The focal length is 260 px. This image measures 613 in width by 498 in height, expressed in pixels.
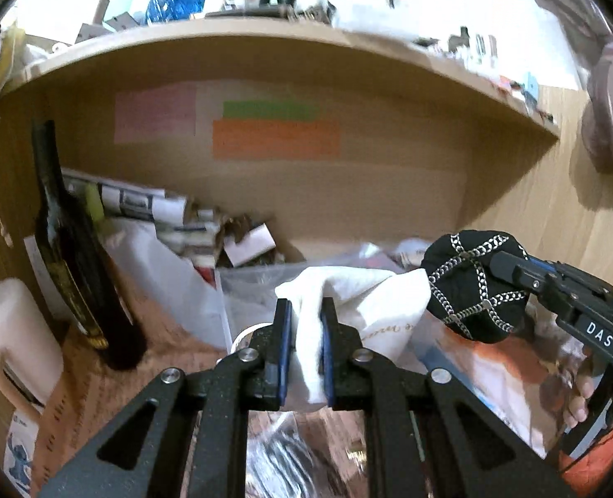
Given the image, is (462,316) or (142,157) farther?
(142,157)

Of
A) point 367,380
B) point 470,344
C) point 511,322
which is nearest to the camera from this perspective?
point 367,380

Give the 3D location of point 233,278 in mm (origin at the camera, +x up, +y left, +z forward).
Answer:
(-38, 93, 314)

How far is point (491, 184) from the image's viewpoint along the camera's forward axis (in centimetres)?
40.8

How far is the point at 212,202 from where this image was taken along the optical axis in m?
0.395

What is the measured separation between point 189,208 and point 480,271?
0.362m

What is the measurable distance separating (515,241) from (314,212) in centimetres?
34.4

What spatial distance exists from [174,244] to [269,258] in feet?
0.520

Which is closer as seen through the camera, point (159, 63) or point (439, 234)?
point (159, 63)

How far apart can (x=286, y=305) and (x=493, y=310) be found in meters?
0.152

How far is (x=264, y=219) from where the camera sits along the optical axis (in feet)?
1.411

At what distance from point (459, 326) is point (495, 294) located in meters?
0.045

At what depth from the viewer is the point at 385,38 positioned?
0.470 feet

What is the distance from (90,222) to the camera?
0.189 metres

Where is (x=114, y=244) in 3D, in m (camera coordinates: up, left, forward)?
(0.003, 0.207, 0.217)

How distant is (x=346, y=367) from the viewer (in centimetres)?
7.5

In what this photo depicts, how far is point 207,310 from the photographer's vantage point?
32.5 cm

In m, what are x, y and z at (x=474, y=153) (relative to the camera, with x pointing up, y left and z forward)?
(0.207, -0.368, 0.439)

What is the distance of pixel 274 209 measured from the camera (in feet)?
1.400

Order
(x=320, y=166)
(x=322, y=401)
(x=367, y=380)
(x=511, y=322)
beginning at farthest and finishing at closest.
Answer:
(x=320, y=166), (x=511, y=322), (x=322, y=401), (x=367, y=380)

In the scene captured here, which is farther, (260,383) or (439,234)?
(439,234)

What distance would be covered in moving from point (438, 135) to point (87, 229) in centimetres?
57.0

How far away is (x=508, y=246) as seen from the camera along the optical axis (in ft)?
0.442
